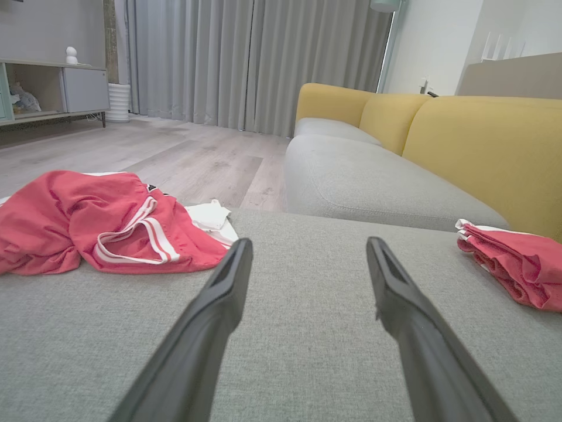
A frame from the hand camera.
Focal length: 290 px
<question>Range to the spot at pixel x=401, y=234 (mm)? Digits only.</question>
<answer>438</answer>
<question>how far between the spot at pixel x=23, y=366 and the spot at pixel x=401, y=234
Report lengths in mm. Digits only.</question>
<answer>443</answer>
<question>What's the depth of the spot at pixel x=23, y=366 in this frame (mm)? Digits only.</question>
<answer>192</answer>
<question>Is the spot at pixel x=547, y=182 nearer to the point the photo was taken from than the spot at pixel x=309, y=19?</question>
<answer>yes</answer>
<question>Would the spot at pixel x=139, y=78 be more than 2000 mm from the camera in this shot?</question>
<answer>yes</answer>
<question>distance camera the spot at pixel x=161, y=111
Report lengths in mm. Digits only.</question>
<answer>3731</answer>
